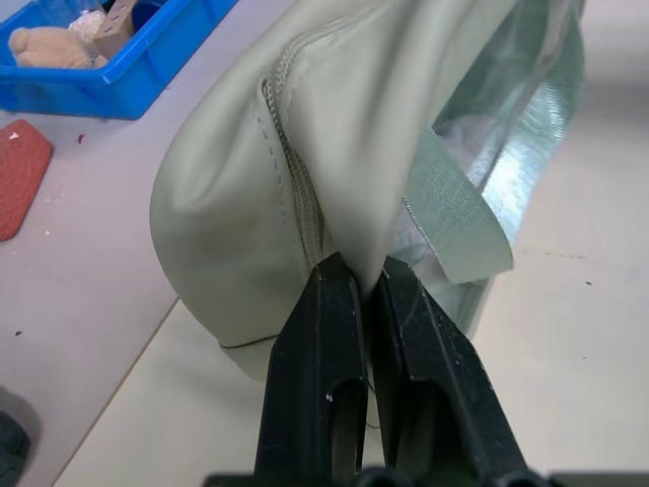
Would you say pixel (189,212) is behind pixel (574,225), depth-wise, from the camera's view? Answer in JSON.
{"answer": false}
Which one is closer to the lens, pixel (420,96) or pixel (547,328), in this image? Answer in JSON.
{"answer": "pixel (420,96)"}
Using depth, how far is pixel (420,96) from pixel (256,166)? (Unit: cm) Answer in JSON.
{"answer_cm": 4.0}
Depth estimate for pixel (423,16), please. (Unit: cm) Answer in JSON.
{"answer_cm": 8.9}
Between pixel (547,328) and pixel (351,106), how far is it? (Unit: cm) Answer in JSON.
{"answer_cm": 17.0}
In this image, is pixel (351,106) over 4.5 centimetres away from the camera? Answer in JSON.
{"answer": true}
how far away is pixel (256,166) from the camera in this shot
(Unit: cm) Answer in JSON.
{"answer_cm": 9.4}
Find the real distance, not the image one, between pixel (189,212) and pixel (574,225). (Unit: cm) Answer in JSON.
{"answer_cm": 21.9}
